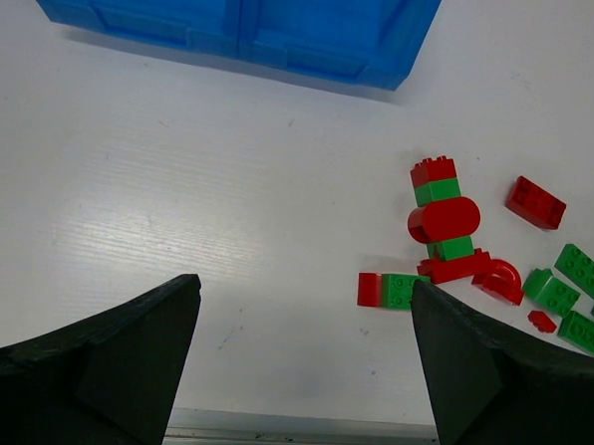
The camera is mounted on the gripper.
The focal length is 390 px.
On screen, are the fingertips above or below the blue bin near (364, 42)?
Below.
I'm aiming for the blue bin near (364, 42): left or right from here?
Right.
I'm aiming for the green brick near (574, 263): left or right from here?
Right.
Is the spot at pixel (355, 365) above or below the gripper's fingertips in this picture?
Below.
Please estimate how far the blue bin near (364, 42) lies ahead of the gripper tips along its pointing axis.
0.332 m.
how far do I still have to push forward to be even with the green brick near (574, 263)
0.172 m.
